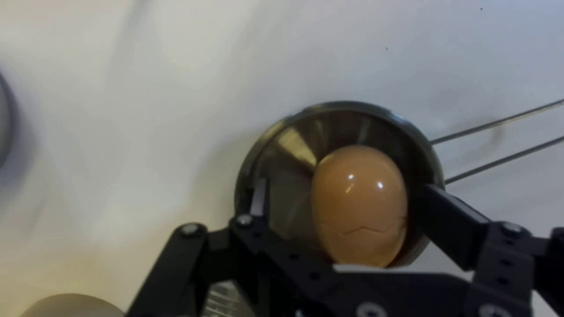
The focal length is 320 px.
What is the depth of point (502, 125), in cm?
16.7
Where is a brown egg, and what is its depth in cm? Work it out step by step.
Position in the image: (359, 194)
Opposite edges: (359, 145), (359, 263)
Apparent span = 263 − 145 = 118 px
Physical span ≈ 5.6 cm
Depth = focal length × physical span ÷ apparent span = 320 × 5.6 ÷ 118 = 15.2 cm
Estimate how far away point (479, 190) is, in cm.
17.7
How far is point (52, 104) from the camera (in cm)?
16.6
